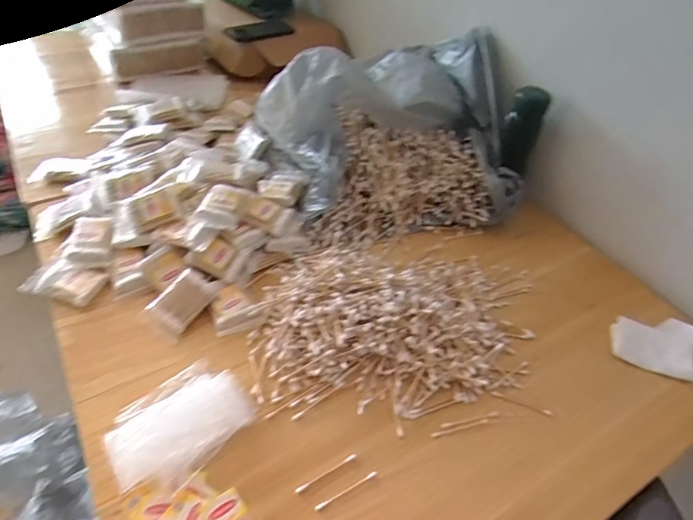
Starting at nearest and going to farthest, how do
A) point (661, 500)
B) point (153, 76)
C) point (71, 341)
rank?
point (661, 500) → point (71, 341) → point (153, 76)

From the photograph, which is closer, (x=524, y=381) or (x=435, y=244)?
(x=524, y=381)

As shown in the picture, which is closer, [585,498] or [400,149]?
[585,498]

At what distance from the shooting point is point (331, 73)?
66.1 cm

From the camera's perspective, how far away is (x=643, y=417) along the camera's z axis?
507 mm

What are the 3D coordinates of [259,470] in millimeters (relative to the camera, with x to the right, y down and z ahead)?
(-87, 210, 459)

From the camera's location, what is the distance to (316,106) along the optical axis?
0.689 meters

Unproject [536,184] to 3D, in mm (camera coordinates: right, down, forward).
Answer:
(298, -118, 721)

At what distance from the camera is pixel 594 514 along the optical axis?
456mm

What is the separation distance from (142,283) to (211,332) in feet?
0.409

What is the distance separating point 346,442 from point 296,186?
1.237 ft

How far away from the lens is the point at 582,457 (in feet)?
1.593

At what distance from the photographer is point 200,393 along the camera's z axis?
0.494 metres

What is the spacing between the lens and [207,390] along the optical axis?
0.496m

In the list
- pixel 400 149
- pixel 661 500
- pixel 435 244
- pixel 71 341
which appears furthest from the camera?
pixel 400 149

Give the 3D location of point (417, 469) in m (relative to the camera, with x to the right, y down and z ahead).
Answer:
(0.073, 0.215, 0.472)

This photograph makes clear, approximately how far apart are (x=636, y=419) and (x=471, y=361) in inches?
7.32

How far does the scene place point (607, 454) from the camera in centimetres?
48.8

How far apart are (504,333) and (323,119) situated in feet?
1.322

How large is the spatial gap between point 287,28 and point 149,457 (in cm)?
90.5

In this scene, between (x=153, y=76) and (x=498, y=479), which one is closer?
(x=498, y=479)

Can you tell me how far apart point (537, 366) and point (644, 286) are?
187 millimetres

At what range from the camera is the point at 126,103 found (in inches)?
34.84
